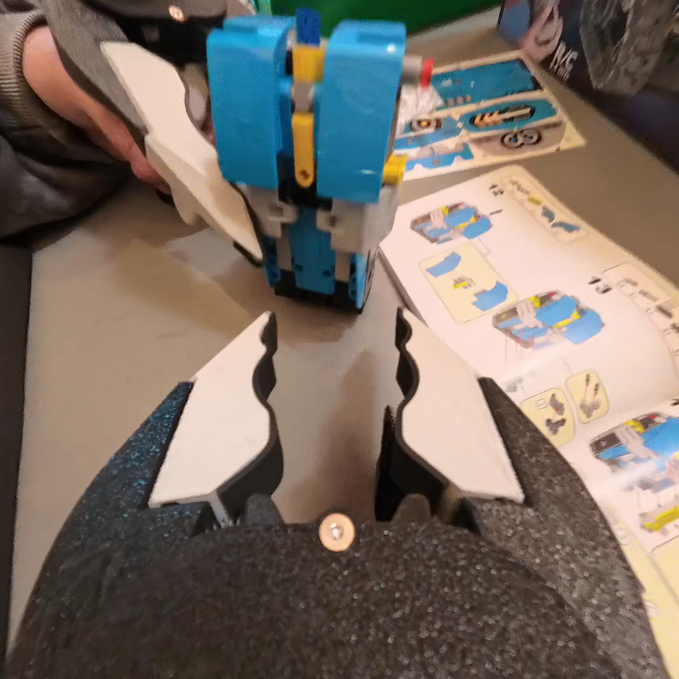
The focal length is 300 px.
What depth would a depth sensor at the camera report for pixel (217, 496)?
0.061 meters
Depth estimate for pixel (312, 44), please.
0.095 meters
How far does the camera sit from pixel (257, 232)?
0.142 meters
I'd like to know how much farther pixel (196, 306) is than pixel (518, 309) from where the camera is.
0.035 meters
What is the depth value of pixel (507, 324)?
0.167 meters
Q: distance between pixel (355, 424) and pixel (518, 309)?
0.114 meters
